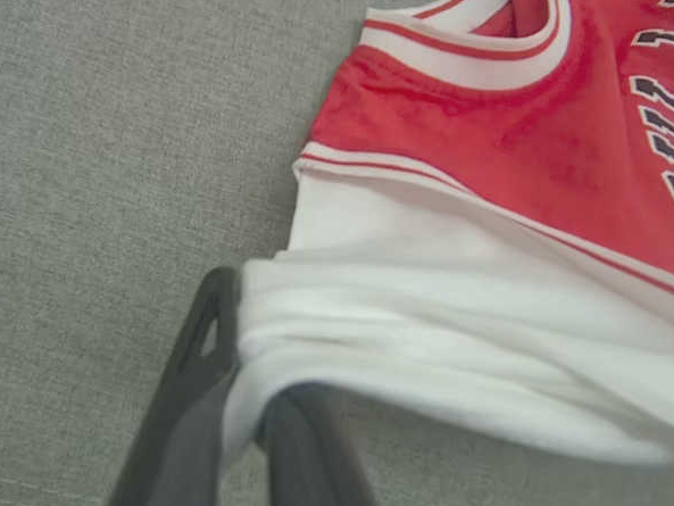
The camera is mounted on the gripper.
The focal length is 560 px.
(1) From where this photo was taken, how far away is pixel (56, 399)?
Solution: About 155 millimetres.
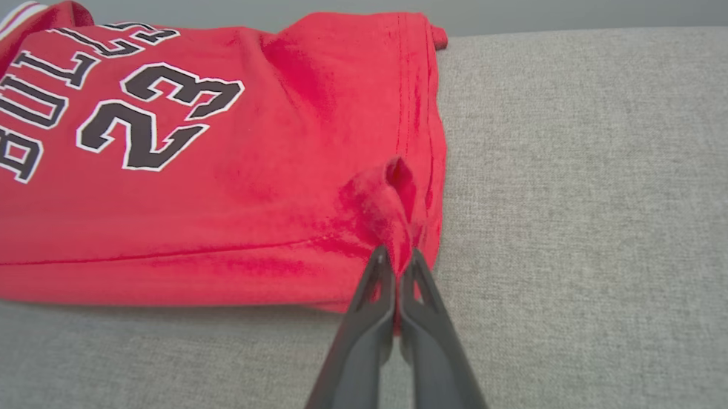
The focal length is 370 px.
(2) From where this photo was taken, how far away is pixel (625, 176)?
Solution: About 161 millimetres.
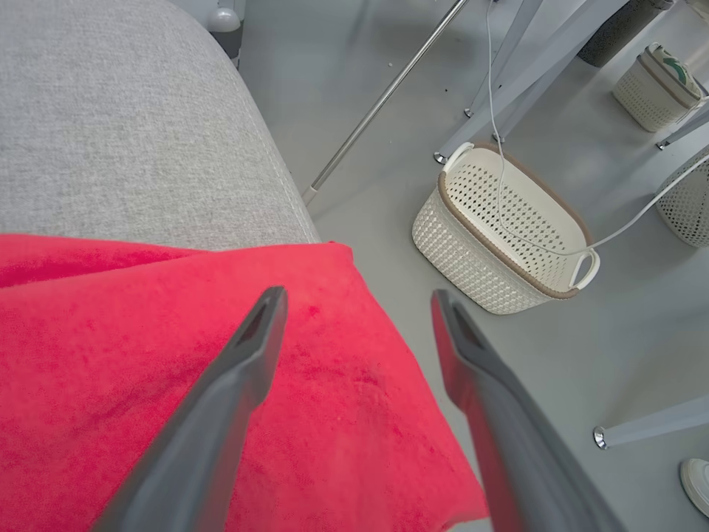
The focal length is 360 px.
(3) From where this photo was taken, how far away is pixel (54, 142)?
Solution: About 169 millimetres.
